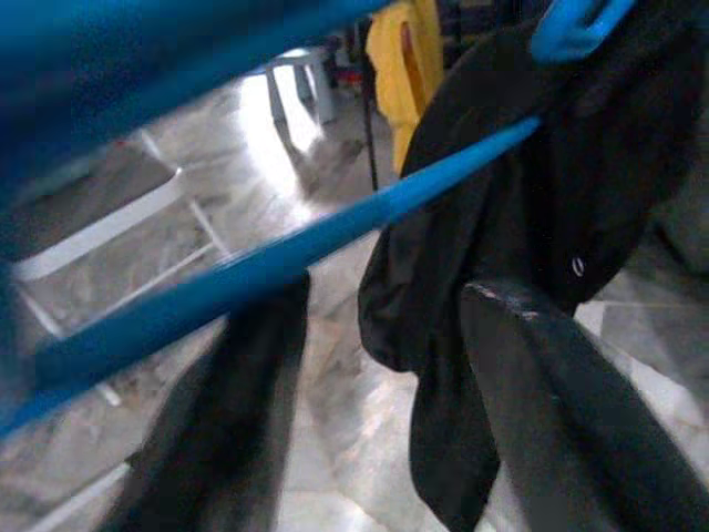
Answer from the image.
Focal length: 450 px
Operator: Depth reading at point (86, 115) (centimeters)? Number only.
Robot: 7
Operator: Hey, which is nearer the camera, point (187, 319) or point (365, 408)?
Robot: point (187, 319)
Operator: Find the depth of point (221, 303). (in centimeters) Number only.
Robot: 8
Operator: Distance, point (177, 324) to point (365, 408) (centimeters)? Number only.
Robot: 91
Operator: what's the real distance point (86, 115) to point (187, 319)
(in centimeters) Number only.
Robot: 3
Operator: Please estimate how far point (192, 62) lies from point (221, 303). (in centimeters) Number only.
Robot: 4
